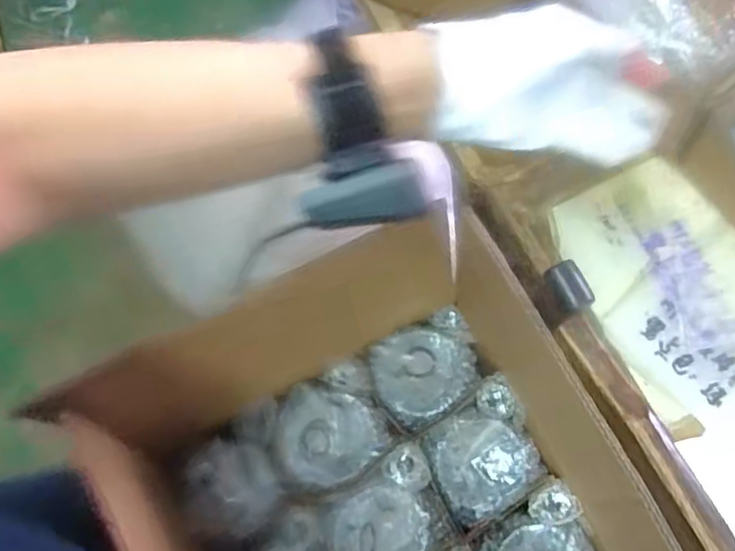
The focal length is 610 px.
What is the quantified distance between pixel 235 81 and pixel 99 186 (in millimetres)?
83

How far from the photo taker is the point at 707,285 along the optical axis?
491 millimetres

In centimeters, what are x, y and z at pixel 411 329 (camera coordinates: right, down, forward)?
(5.0, 6.0, 66.1)

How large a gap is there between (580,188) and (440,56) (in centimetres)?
25.4

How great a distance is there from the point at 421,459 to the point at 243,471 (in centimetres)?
17.2

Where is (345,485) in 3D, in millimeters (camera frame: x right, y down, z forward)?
(-20, 212, 606)

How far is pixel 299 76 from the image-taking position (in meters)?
0.332

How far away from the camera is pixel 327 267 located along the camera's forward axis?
2.065 feet

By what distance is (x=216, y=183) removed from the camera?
1.145 feet

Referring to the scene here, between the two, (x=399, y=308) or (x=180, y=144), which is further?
(x=399, y=308)

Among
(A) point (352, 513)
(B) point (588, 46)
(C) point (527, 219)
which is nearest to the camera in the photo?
(B) point (588, 46)

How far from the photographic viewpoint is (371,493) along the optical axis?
1.960ft

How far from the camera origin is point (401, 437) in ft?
2.023

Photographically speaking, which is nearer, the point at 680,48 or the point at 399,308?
the point at 680,48

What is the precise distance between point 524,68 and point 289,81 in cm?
13.6

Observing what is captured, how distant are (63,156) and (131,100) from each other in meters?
0.039

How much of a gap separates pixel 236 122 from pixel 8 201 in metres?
0.106

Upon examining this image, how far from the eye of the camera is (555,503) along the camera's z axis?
22.33 inches

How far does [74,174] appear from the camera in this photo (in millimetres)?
311

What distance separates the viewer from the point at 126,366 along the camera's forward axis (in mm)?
592

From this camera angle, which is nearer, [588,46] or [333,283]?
[588,46]

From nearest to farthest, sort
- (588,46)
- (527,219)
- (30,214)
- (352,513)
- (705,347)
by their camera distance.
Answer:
(30,214) < (588,46) < (705,347) < (527,219) < (352,513)

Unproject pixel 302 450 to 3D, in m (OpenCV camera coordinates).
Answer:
(-0.062, 0.176, 0.612)
